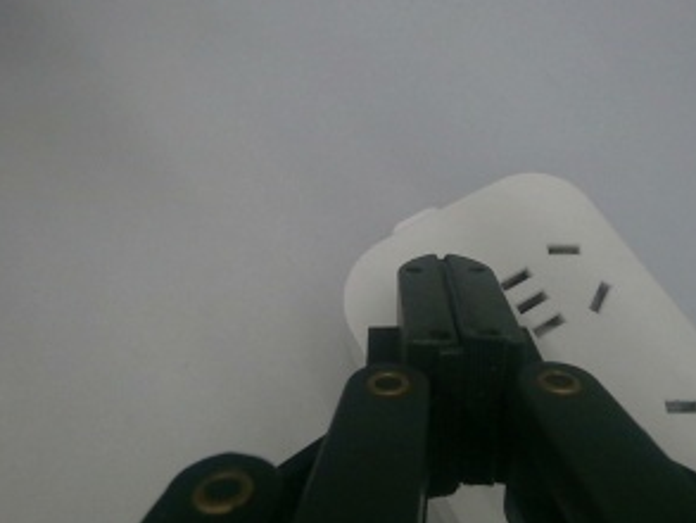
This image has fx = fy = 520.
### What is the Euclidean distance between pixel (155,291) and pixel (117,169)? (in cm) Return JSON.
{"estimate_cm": 4.7}

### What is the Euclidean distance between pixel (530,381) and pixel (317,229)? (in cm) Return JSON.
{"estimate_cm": 10.4}

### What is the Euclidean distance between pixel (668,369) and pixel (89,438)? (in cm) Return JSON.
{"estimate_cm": 14.4}

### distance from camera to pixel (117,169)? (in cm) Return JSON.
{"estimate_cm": 17.5}

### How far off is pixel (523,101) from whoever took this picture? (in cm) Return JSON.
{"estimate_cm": 17.7}

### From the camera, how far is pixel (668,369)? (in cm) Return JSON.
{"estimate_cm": 10.7}

